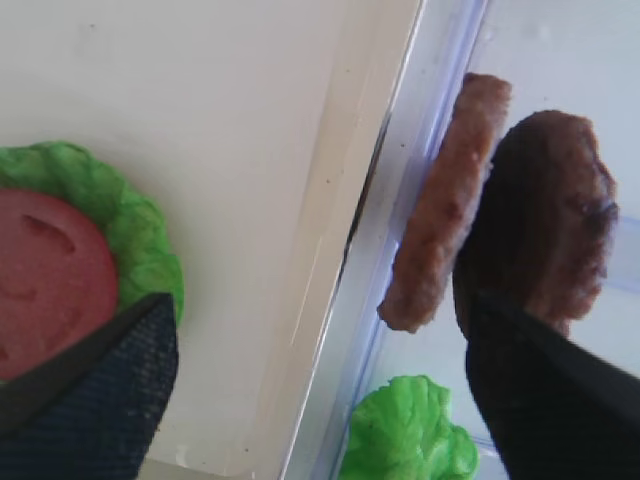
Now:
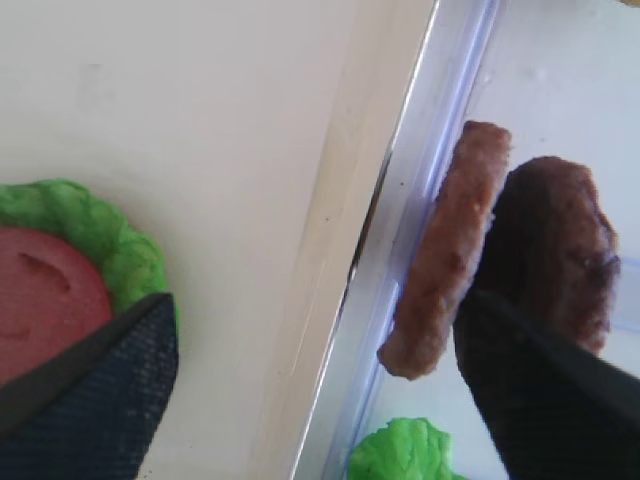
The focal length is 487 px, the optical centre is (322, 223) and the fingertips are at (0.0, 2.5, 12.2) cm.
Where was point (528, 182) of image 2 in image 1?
[528, 137]
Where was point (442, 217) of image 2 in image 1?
[440, 166]
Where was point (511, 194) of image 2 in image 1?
[511, 149]
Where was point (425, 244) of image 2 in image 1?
[423, 194]
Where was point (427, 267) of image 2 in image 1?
[425, 217]
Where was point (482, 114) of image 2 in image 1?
[483, 69]
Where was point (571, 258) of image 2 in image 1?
[569, 205]
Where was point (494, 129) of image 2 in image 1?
[494, 80]
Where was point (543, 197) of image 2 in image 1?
[543, 149]
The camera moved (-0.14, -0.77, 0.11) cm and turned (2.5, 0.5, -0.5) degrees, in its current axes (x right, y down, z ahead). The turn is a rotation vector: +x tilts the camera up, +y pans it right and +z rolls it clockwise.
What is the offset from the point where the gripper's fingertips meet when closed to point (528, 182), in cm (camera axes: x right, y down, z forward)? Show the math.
Match in image 1: (528, 137)
Lens distortion: small
With the camera's turn undone = (528, 137) rotated by (-2.5, -0.5, 0.5) degrees = (522, 161)
Shift in y = 161 − 182 = -21 px
Pixels from centre = 161 − 223 = -62 px
Depth = (focal length × move down − pixels from centre × move ahead) / shift = (487 × (-0.77) − (-62) × 0.11) / (-21) = (-374.99 − (-6.82)) / (-21) = -368.17 / (-21) = 17.5 cm
Right of the camera = (x − centre x) × depth / focal length = (528 − 322) × 17.5 / 487 = 7.4 cm
Down from the camera = (y − centre y) × depth / focal length = (182 − 223) × 17.5 / 487 = -1.5 cm
Offset = (right, down, depth) − fingertips = (7.4, -1.5, 17.5) − (0.0, 2.5, 12.2) = (7.4, -4.0, 5.3) cm
Between the fingers? no
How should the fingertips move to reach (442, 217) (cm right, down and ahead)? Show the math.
Match in image 1: (440, 166)
Lens distortion: small
With the camera's turn undone = (440, 166) rotated by (-2.5, -0.5, 0.5) degrees = (435, 189)
Shift in y = 189 − 217 = -28 px
Pixels from centre = 189 − 223 = -34 px
Depth = (focal length × move down − pixels from centre × move ahead) / shift = (487 × (-0.77) − (-34) × 0.11) / (-28) = (-374.99 − (-3.74)) / (-28) = -371.25 / (-28) = 13.3 cm
Right of the camera = (x − centre x) × depth / focal length = (442 − 322) × 13.3 / 487 = 3.3 cm
Down from the camera = (y − centre y) × depth / focal length = (217 − 223) × 13.3 / 487 = -0.2 cm
Offset = (right, down, depth) − fingertips = (3.3, -0.2, 13.3) − (0.0, 2.5, 12.2) = (3.3, -2.7, 1.1) cm
Between the fingers? no
